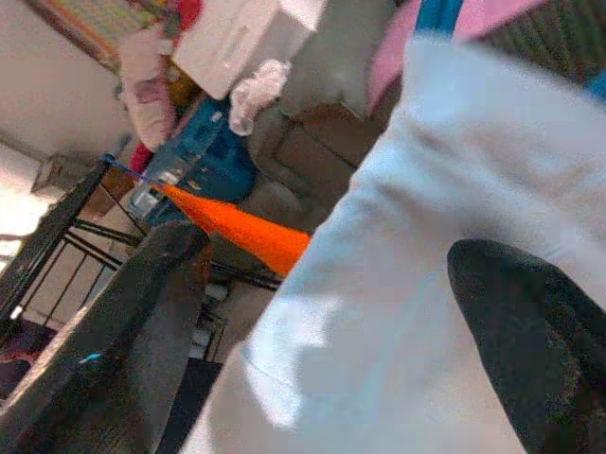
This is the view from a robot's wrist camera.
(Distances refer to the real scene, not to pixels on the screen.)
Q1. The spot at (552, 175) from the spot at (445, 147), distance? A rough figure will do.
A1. 1 inch

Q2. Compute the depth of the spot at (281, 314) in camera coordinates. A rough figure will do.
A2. 4 inches

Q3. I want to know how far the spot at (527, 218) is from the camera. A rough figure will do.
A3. 4 inches

